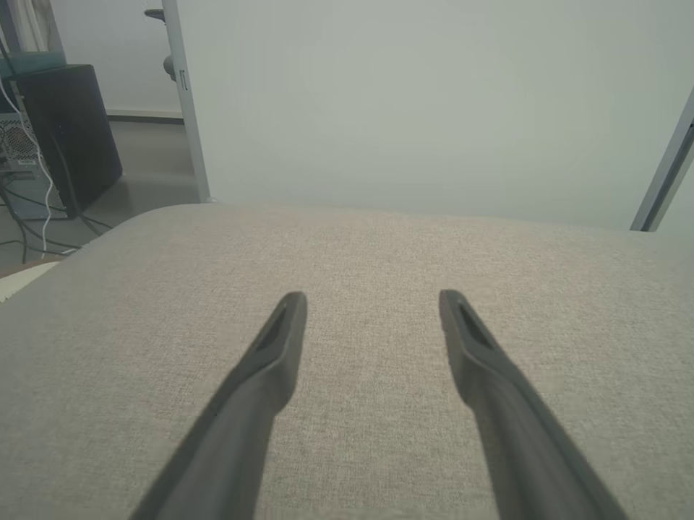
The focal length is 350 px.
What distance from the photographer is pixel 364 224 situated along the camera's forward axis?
0.451m

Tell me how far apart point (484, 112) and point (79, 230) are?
1.347 meters

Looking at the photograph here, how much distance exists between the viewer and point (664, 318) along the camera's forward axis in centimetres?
27.4

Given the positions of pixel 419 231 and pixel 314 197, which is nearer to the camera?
pixel 419 231

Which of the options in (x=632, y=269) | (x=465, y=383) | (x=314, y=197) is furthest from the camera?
(x=314, y=197)

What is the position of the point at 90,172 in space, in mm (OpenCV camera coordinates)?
(-1018, -349, 1478)

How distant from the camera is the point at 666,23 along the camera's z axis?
551mm

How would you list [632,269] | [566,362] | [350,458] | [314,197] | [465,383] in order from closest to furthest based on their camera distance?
[465,383]
[350,458]
[566,362]
[632,269]
[314,197]

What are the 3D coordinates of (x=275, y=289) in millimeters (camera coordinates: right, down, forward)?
(-62, 26, 321)

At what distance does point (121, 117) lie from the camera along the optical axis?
8.658ft

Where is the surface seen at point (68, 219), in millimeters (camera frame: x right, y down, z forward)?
(-1001, -144, 1335)

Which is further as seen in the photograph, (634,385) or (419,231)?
(419,231)

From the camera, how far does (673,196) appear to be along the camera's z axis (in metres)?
0.698

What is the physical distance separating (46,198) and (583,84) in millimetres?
1522

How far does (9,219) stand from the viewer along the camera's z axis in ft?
4.263

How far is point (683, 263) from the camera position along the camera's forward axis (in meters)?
0.362

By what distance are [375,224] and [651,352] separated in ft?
1.017

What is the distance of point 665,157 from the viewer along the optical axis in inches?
26.05

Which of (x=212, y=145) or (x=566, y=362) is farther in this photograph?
(x=212, y=145)

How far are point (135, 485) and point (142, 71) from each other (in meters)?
2.825

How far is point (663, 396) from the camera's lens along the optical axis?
0.693 feet

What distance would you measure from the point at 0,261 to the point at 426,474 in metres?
1.416
